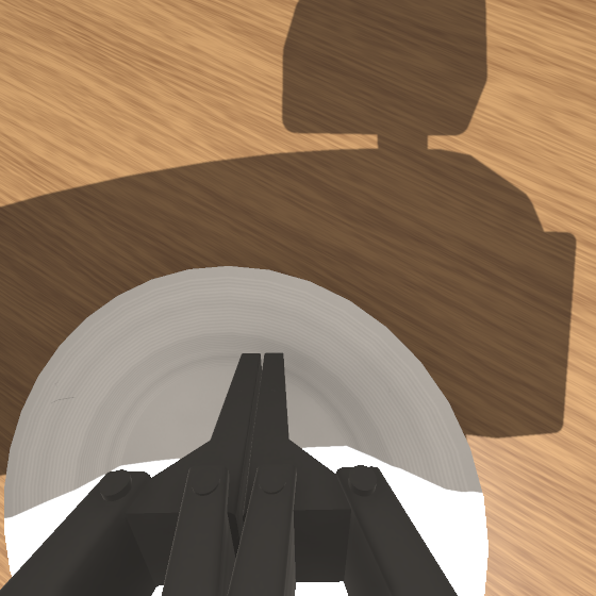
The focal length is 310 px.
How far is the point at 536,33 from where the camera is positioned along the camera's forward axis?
103 millimetres

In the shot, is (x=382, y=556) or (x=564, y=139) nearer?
(x=382, y=556)

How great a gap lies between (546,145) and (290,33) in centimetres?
9.7

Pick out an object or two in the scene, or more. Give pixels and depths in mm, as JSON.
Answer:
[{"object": "plate", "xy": [177, 385], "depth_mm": 110}]

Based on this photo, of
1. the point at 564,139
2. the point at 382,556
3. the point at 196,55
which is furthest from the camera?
the point at 196,55

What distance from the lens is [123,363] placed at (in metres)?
0.106

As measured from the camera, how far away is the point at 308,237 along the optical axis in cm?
11.0

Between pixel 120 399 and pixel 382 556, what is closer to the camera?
pixel 382 556

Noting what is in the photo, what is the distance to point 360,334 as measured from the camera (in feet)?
0.300

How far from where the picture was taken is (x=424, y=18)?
10.9 cm

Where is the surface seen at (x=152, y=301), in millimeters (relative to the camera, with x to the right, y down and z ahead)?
(-47, 1, 101)

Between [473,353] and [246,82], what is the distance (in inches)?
4.93

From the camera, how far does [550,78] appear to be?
0.334ft

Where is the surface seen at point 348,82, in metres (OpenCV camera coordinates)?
(0.018, -0.077, 0.111)

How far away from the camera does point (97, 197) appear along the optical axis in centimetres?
12.3

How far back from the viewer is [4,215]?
129 millimetres

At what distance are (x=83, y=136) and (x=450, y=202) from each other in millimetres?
142

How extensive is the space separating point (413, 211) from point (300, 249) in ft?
0.132
